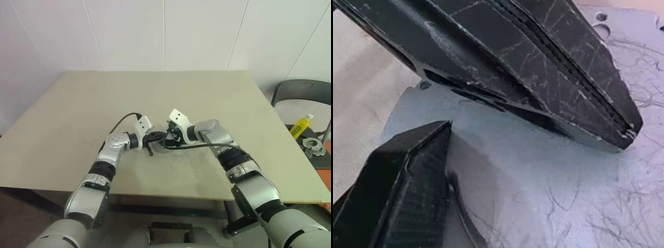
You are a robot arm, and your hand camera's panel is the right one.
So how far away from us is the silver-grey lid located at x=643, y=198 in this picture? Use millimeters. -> 91 mm.
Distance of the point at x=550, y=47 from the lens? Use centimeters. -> 8.5 cm.
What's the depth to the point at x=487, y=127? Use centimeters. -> 10.2 cm.
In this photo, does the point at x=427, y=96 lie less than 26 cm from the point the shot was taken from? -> Yep.
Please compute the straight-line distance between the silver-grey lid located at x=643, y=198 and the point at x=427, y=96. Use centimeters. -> 5.3 cm.
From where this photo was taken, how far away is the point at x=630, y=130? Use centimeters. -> 8.9 cm.
